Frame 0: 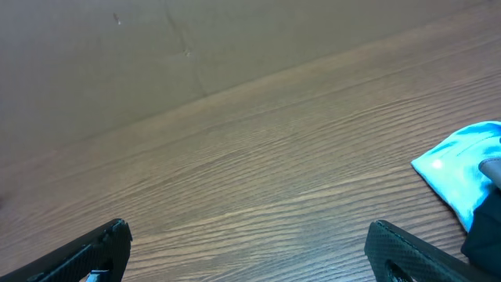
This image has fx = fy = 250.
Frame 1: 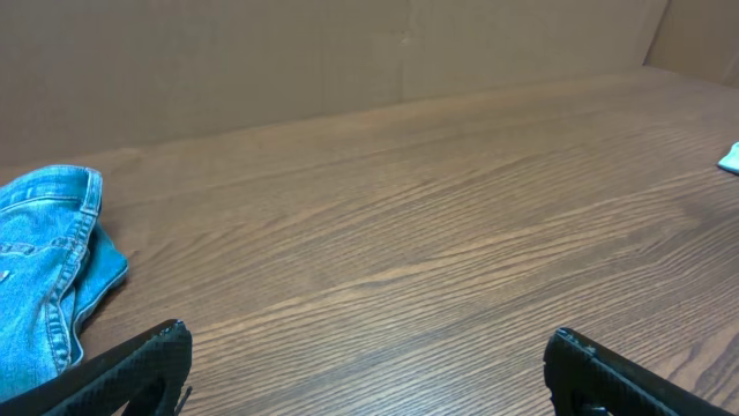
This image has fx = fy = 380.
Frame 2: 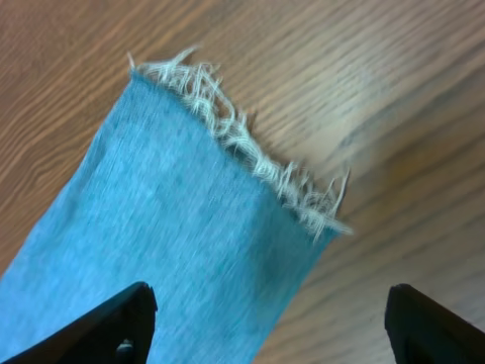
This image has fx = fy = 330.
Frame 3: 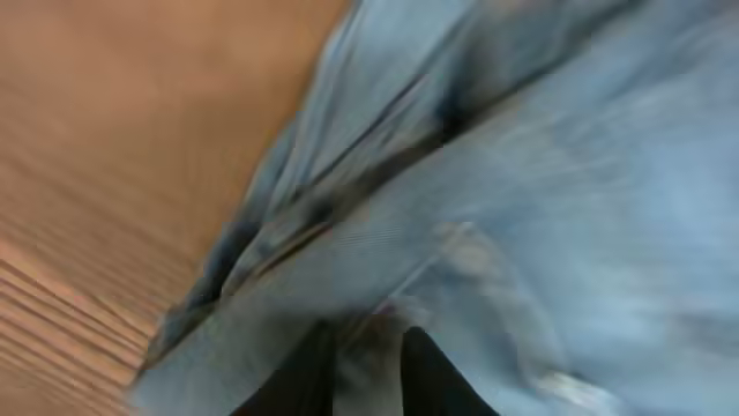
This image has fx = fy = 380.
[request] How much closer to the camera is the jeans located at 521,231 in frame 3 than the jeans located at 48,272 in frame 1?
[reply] 95 mm
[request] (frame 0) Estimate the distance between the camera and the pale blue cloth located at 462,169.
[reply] roughly 245 mm
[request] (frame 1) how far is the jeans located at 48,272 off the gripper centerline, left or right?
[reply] left: 237 mm
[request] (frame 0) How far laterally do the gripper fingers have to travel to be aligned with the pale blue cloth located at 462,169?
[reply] right: 208 mm
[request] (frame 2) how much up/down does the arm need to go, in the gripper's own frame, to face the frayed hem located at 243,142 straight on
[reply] up: 18 mm
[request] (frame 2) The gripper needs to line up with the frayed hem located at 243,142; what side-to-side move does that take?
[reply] left: 15 mm
